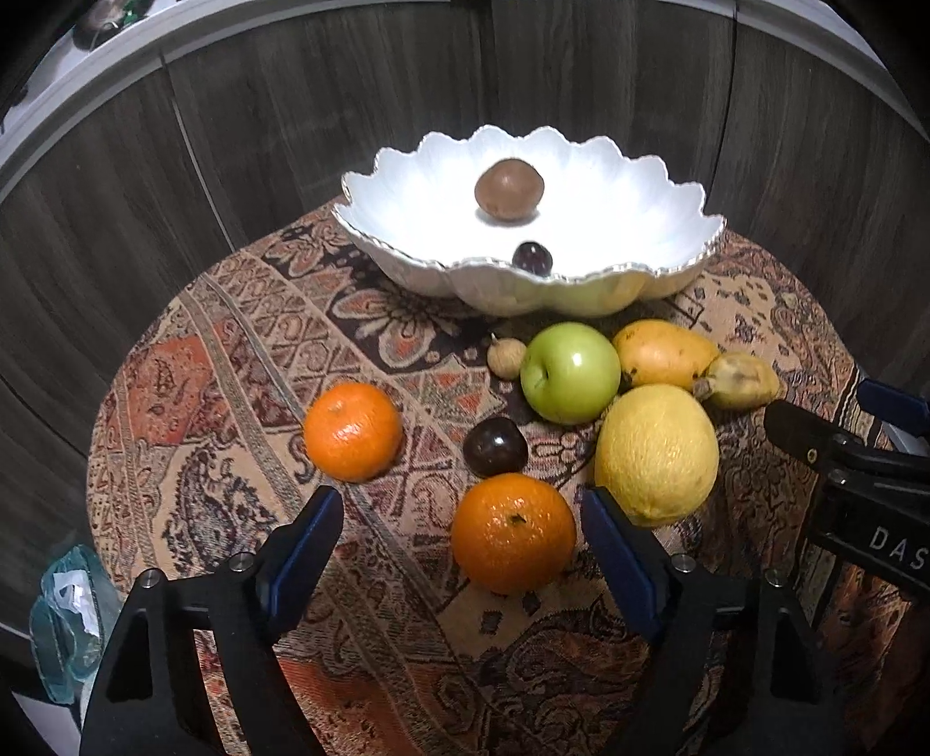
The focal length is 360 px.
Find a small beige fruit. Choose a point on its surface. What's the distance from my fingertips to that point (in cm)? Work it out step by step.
Where the fingertips would meet: at (459, 488), depth ~ 13.1 cm
Small beige fruit: at (507, 360), depth ~ 18.3 cm
Ahead = object depth - fingertip depth = 18.3 - 13.1 = 5.2 cm
Right of the fingertips ~ 2.4 cm
Down from the fingertips ~ -5.2 cm
Distance = sqrt(ahead**2 + right**2 + down**2) = sqrt(5.2**2 + 2.4**2 + (-5.2)**2) = 7.7 cm
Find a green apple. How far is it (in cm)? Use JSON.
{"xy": [569, 372], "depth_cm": 14.9}
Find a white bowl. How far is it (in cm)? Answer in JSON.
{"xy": [686, 232], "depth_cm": 20.8}
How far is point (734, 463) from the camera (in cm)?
14.9
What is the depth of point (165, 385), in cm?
21.2
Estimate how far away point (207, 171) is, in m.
0.276
